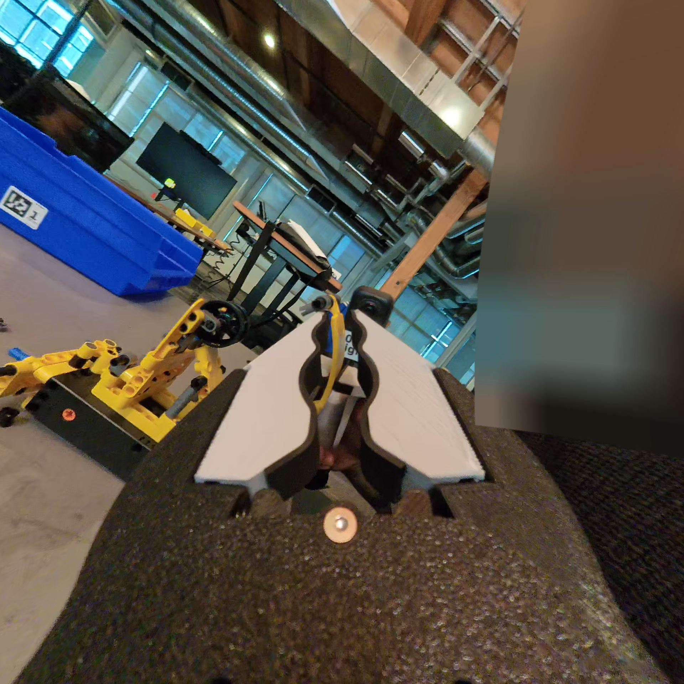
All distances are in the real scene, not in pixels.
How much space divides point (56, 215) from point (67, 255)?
0.046 meters

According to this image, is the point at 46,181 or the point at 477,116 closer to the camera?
the point at 46,181

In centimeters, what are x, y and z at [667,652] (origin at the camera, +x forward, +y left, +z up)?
(12.5, -14.2, -13.6)

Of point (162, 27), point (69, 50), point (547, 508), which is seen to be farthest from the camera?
point (69, 50)

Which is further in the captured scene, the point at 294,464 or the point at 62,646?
the point at 294,464

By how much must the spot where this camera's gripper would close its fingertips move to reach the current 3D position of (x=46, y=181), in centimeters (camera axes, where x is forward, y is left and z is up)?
(17.9, 34.2, 17.1)

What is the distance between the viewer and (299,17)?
226.8 centimetres

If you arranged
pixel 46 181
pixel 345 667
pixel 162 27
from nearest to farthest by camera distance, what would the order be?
1. pixel 345 667
2. pixel 46 181
3. pixel 162 27

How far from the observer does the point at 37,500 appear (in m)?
0.134

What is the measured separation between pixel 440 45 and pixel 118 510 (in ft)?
12.476

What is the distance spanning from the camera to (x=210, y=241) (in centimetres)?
398.6

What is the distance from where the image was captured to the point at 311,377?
10.1 centimetres

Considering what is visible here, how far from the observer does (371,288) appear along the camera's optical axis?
0.303 metres

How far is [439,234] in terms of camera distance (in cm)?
283.4

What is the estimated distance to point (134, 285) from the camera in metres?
0.393

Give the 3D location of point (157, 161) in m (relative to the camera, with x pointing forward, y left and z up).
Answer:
(4.678, 3.005, 2.941)

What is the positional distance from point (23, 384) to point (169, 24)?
6.547 meters

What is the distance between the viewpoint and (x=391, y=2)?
253.9cm

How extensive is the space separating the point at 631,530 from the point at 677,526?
2.5cm

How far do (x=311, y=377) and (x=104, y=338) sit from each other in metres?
0.288

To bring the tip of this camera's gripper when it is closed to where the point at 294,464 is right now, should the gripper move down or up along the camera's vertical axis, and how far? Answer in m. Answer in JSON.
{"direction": "down", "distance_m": 0.044}

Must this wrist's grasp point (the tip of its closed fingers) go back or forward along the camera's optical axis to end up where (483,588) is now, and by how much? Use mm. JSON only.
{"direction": "back", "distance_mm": 108}

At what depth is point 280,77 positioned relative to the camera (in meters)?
4.270

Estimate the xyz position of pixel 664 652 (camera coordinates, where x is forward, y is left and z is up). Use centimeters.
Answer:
(12.6, -14.1, -13.6)

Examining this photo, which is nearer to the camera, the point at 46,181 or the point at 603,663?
the point at 603,663

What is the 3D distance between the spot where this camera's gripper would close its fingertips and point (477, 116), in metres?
2.889

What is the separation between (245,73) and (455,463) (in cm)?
572.0
